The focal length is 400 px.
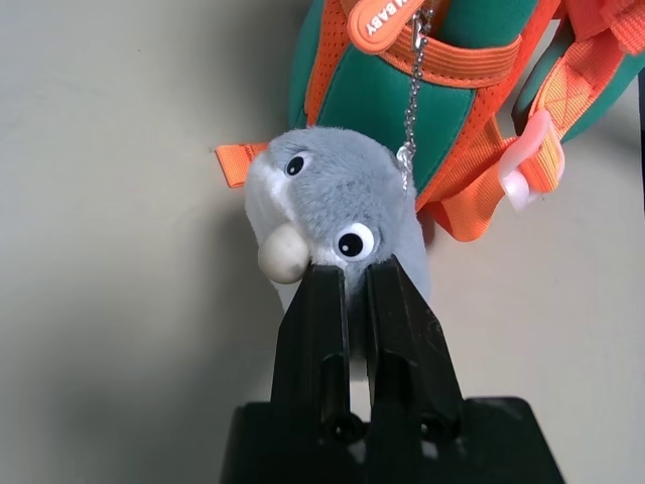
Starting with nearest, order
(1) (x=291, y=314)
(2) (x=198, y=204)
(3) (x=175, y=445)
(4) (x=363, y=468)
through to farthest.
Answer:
(4) (x=363, y=468), (1) (x=291, y=314), (3) (x=175, y=445), (2) (x=198, y=204)

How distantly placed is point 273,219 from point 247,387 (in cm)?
7.3

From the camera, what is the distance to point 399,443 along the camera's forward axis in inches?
2.29

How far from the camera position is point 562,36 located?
0.174 meters

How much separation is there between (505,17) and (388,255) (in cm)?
8.4

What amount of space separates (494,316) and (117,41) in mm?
258

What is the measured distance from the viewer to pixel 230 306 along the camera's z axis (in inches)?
6.60

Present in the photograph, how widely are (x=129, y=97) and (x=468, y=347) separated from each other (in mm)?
215

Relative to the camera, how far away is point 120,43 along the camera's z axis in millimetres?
223

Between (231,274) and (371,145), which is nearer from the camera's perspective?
(371,145)

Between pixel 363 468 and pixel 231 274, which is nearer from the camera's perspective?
pixel 363 468

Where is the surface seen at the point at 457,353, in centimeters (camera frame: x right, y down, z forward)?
(6.2, 5.2, 18.8)

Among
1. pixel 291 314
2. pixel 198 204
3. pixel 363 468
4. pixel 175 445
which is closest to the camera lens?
pixel 363 468

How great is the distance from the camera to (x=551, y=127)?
16.1 cm

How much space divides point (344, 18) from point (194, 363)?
0.140 meters

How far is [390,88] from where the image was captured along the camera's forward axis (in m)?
0.144

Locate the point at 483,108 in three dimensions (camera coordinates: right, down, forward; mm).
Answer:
(58, -50, 146)

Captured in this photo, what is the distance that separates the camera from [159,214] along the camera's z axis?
179 mm

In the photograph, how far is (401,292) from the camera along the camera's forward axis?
0.099 meters

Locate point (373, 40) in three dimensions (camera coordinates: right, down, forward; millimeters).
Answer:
(15, -67, 130)

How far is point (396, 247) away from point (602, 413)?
16.3 centimetres

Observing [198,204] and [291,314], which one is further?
[198,204]

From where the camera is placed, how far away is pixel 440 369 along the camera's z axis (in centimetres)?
7.7
